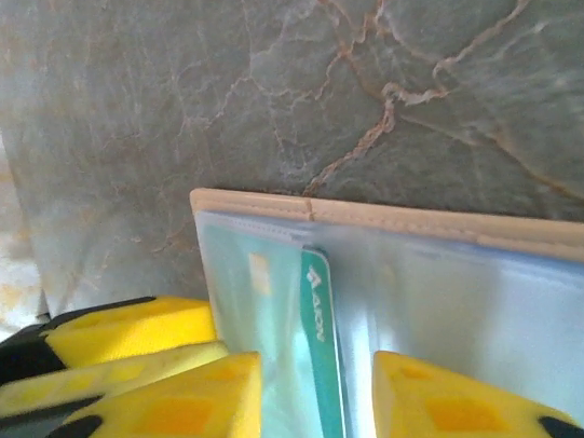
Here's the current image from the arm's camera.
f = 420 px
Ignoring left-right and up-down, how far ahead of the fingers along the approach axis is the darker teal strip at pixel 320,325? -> 0.016 metres.
